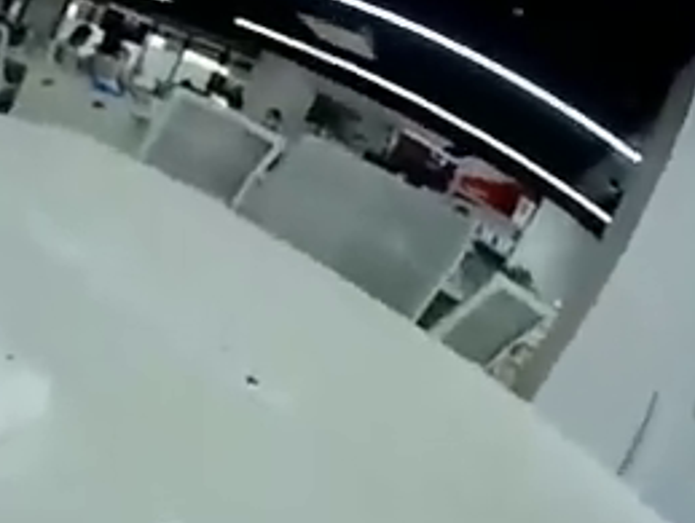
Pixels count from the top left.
[request] Depth to the surface at (572, 175), please.
Options: 4.23m | 23.91m | 13.42m | 7.54m
[reply] 4.23m
[request] Find the distance between the surface at (65, 20) and the camera.
Options: 2.09m | 16.33m | 8.23m | 4.15m
[reply] 4.15m
[request] Judging from the image, how far is the surface at (116, 132) from the surface at (65, 20)?
Options: 3.94m | 2.64m | 5.89m | 8.80m
[reply] 2.64m
[request] distance camera the surface at (116, 132)
Options: 1.45m | 4.01m | 2.41m | 6.66m
[reply] 2.41m
[request] How far into the scene is the surface at (57, 422), counting from the camera?
Options: 0.12m | 0.21m
[reply] 0.21m
[request] I want to know how far the surface at (639, 207) is from the camera.
Options: 0.53m | 2.35m | 1.12m | 4.93m
[reply] 2.35m
[request] From where the camera is, is the surface at (395, 189) the more distant one compared to the surface at (165, 513)?
Options: No | Yes
[reply] Yes
